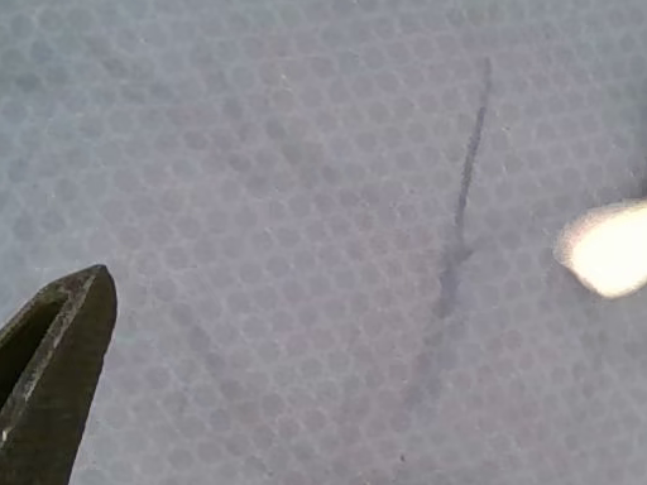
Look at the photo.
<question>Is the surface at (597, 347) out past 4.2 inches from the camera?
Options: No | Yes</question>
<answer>Yes</answer>
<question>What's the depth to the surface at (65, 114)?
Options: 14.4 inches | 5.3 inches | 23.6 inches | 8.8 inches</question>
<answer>8.8 inches</answer>
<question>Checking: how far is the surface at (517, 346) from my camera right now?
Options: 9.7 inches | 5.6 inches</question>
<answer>9.7 inches</answer>
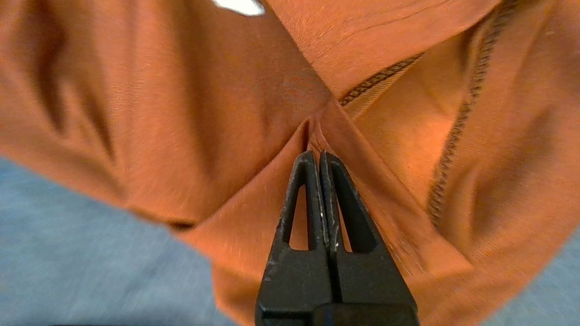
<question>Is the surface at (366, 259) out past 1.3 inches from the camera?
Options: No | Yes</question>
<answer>Yes</answer>
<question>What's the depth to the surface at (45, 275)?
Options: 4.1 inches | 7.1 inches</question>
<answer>7.1 inches</answer>
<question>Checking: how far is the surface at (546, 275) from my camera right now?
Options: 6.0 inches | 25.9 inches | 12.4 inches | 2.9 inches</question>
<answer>6.0 inches</answer>
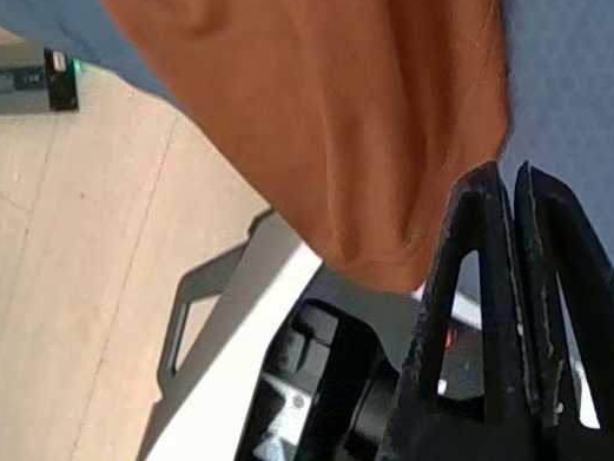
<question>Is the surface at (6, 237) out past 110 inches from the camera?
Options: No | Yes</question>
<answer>No</answer>
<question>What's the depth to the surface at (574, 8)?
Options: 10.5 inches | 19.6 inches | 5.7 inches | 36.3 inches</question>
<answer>10.5 inches</answer>
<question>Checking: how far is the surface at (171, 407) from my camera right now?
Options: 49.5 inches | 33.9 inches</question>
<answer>33.9 inches</answer>
